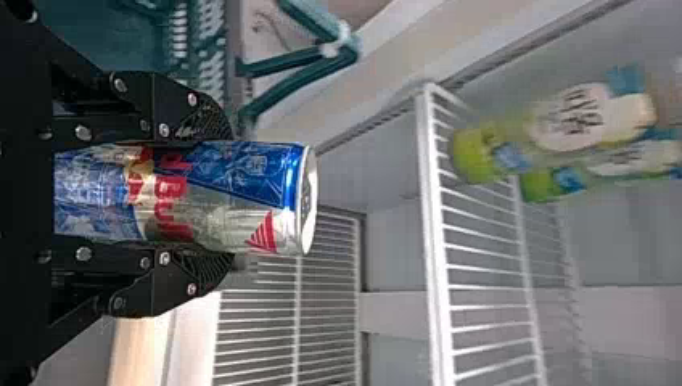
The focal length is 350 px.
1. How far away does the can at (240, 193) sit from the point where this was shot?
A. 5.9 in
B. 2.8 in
A.
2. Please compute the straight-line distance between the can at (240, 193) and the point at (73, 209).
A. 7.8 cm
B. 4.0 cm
A.
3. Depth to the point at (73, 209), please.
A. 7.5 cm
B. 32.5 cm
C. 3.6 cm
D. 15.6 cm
D.
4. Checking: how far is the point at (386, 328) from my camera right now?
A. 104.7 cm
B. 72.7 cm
B.
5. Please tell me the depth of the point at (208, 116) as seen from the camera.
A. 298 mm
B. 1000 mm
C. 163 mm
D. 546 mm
C.
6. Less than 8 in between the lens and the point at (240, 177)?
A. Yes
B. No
A.
